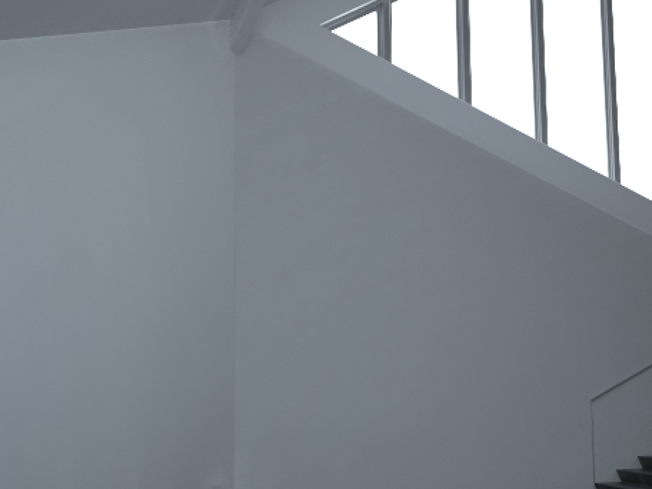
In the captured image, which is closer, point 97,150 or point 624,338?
point 97,150

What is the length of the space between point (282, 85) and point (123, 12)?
3.33m

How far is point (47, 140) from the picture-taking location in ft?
38.9

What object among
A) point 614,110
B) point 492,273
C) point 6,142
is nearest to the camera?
point 6,142

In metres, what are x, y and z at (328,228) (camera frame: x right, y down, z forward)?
(0.02, -0.21, 16.12)

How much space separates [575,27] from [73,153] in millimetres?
9476

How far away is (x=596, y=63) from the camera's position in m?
19.1

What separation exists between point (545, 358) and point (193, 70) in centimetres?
632

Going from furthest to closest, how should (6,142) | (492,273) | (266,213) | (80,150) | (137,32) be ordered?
(492,273) → (266,213) → (137,32) → (80,150) → (6,142)

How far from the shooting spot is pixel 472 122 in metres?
17.3

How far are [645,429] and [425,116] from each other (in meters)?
5.39

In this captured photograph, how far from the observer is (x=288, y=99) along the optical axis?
633 inches

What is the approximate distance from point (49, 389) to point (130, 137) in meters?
2.98

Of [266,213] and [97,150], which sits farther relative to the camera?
[266,213]

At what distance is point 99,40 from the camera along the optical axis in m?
13.0

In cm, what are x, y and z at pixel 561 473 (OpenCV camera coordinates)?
(314, 306, 1726)

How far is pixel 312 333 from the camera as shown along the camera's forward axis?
52.1ft

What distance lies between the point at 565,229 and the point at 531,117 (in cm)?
181

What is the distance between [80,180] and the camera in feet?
40.5

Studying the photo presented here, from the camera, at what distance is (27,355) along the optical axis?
1140cm

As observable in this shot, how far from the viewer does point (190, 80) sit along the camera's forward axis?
14660 mm

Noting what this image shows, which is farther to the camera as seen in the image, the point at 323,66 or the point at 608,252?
the point at 608,252

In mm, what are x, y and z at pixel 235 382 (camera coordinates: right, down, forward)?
(-1098, 1658, 15341)
